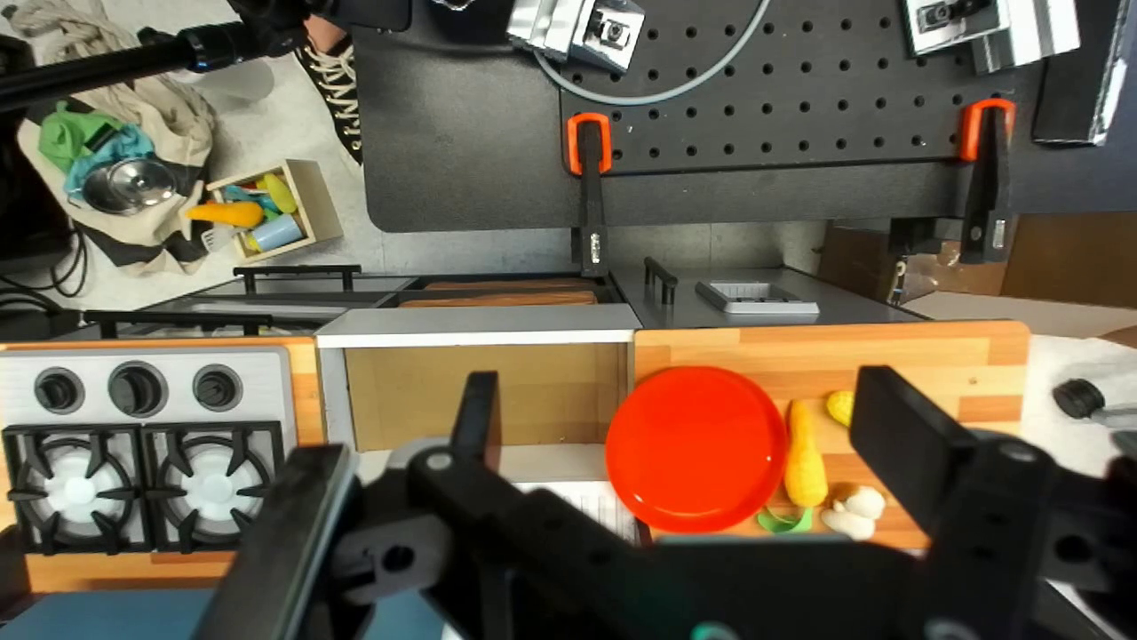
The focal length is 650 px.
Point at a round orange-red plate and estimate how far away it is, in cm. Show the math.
Position in the image: (696, 443)
Edges: (606, 450), (786, 450)
Apparent span = 786 − 606 = 180 px
Physical span ≈ 18.5 cm
Distance from the camera = focal length × physical span ÷ apparent span = 650 × 18.5 ÷ 180 = 66.8 cm
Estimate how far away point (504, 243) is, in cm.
127.4
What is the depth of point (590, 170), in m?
0.454
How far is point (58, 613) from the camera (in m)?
0.672
